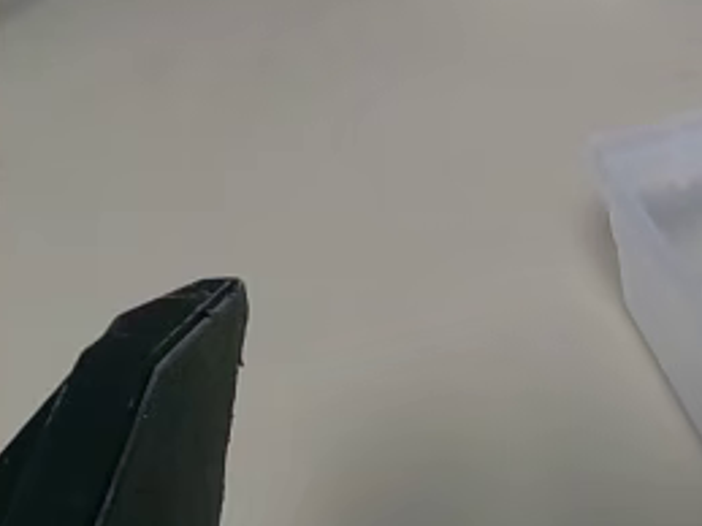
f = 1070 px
Pixel 161,521 lies at roughly 3.8 inches from the camera.
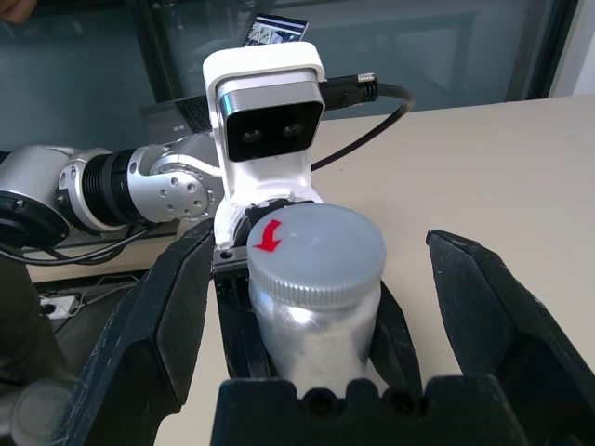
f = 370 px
Pixel 80,229 lies at roughly 11.9 inches from the camera.
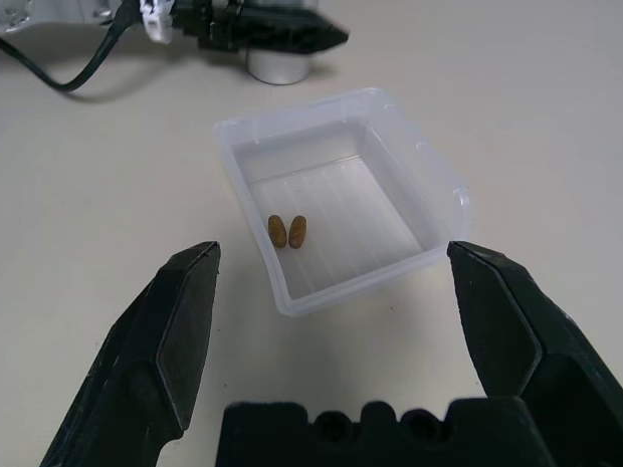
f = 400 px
Pixel 448,266 lies at roughly 8.8 inches from the camera.
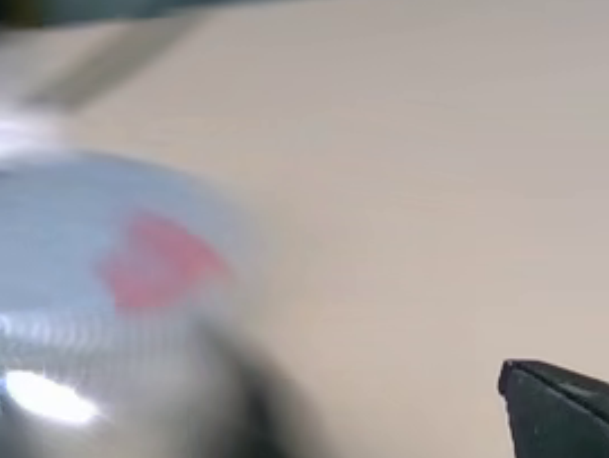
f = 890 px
Pixel 251,294 lies at roughly 17.1 inches from the camera.
